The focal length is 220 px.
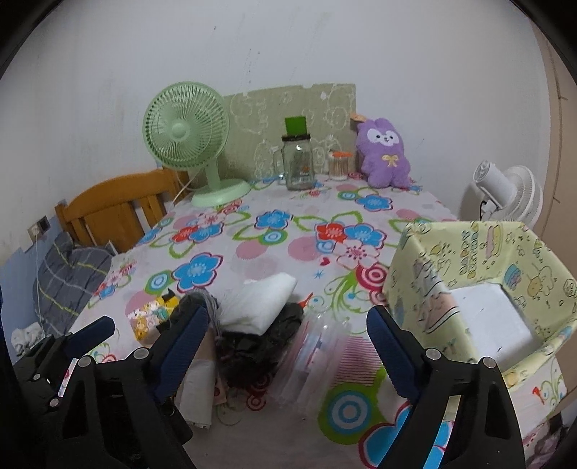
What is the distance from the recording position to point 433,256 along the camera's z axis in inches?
7.29

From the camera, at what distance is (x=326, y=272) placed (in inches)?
11.40

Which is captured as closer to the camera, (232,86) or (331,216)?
(331,216)

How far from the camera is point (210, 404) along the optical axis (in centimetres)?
14.4

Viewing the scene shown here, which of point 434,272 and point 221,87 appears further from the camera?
point 221,87

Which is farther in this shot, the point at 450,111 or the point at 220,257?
the point at 450,111

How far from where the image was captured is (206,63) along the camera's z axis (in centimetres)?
46.8

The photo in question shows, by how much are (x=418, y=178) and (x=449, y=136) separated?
202mm

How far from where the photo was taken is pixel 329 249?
332 millimetres

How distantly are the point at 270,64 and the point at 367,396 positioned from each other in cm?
74.0

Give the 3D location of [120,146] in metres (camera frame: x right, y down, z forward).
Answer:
(-0.639, -0.388, 0.609)

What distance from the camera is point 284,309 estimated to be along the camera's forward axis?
20.4cm

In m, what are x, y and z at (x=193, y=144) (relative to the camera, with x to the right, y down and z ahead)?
(-0.204, -0.225, 0.420)

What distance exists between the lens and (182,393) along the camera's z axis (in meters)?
0.147

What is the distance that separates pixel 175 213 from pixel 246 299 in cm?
46.6

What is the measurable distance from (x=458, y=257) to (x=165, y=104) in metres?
0.581

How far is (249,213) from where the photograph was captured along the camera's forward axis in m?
0.474
